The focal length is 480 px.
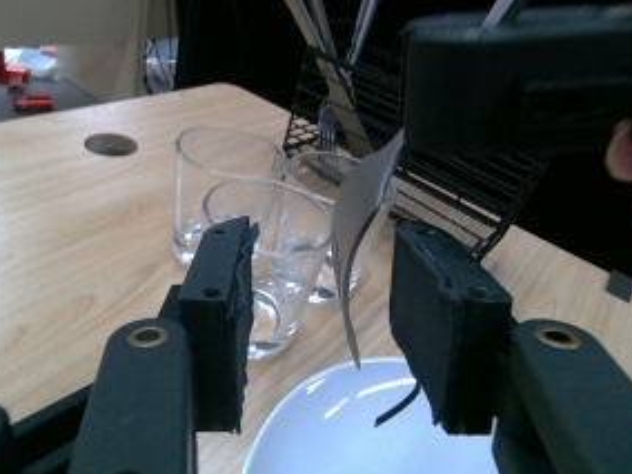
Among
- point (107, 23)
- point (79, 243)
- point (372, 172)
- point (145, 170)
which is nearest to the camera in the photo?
point (372, 172)

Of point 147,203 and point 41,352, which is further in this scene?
point 147,203

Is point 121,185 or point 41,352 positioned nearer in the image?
point 41,352

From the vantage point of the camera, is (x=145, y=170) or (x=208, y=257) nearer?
(x=208, y=257)

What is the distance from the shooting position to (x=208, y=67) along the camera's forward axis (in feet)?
5.10

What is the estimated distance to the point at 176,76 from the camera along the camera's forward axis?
5.161 feet

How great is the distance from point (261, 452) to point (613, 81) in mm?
191

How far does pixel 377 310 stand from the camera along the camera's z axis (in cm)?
35.2

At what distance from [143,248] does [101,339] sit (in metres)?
0.09

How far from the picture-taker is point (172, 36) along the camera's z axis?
194.6cm

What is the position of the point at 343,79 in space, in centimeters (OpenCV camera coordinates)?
(2.3, -13.3, 40.9)

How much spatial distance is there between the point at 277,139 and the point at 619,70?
0.47 meters

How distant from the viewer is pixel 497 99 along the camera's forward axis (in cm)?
9.3

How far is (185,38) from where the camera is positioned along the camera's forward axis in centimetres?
149.3

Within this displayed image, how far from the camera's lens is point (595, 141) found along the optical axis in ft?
0.32

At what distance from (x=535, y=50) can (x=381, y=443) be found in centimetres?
21.7

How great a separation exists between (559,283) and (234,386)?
0.43 metres

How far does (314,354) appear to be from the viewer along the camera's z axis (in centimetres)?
30.1

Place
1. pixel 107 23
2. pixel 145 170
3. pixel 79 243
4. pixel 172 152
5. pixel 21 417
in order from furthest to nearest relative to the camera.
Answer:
pixel 107 23
pixel 172 152
pixel 145 170
pixel 79 243
pixel 21 417

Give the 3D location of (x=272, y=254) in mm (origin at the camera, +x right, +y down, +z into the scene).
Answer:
(-21, 9, 234)

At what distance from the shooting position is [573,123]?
0.308 feet

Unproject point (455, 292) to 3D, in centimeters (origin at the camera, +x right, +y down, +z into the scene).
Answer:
(2.2, 0.9, 7.8)

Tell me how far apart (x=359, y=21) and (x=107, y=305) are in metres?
0.33
